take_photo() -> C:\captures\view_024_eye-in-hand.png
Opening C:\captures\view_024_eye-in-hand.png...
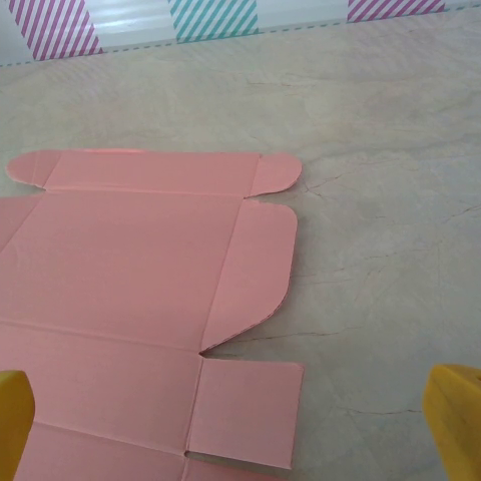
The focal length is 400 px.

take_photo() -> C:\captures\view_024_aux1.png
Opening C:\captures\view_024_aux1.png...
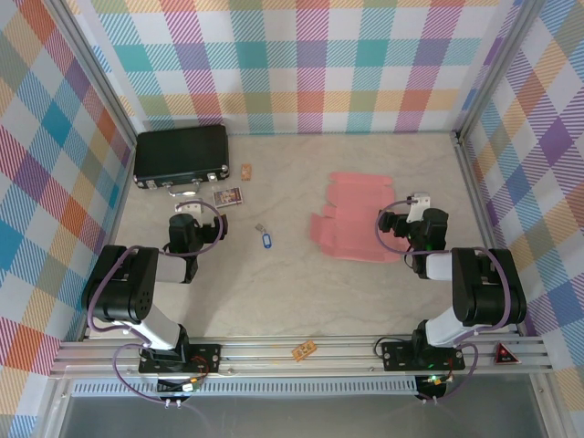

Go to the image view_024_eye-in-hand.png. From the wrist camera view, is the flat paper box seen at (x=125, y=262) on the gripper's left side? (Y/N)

Y

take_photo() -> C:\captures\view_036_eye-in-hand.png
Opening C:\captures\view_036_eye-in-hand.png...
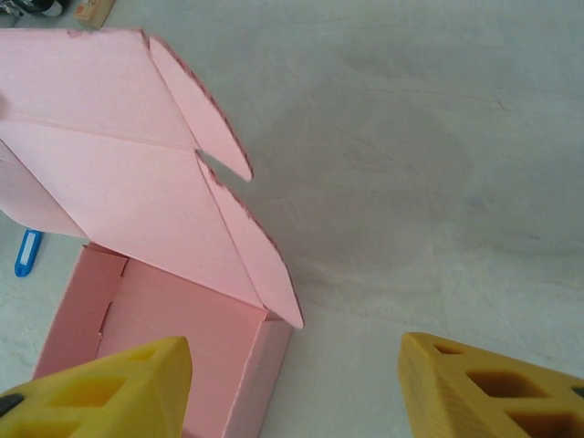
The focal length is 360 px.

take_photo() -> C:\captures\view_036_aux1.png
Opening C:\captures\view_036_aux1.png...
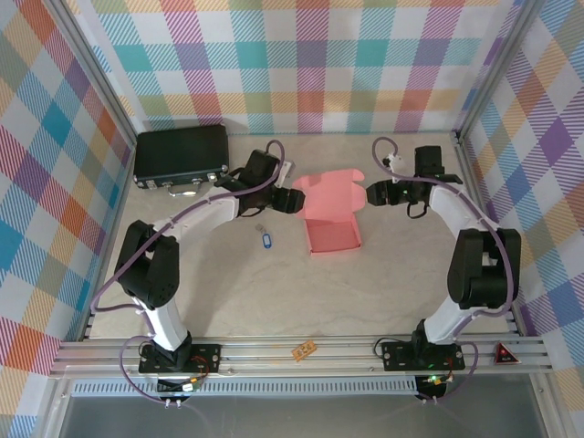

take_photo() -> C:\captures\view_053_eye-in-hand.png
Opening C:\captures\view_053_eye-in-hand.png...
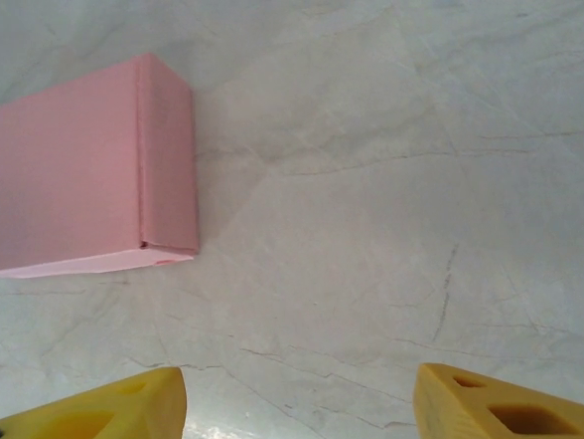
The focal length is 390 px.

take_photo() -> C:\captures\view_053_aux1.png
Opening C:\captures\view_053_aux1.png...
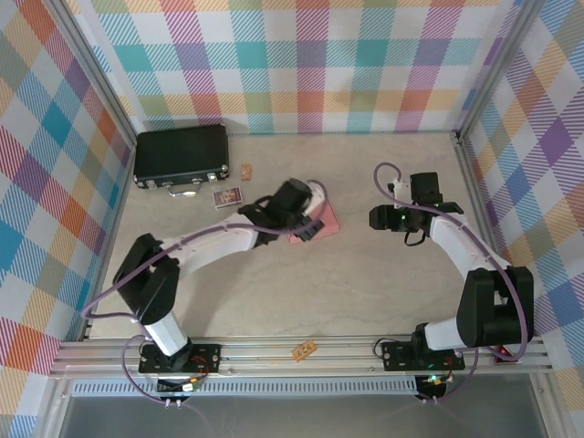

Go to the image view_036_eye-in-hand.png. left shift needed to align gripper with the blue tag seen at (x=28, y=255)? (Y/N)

Y

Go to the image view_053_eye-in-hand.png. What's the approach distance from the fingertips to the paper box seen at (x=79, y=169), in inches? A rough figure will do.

Approximately 5in.

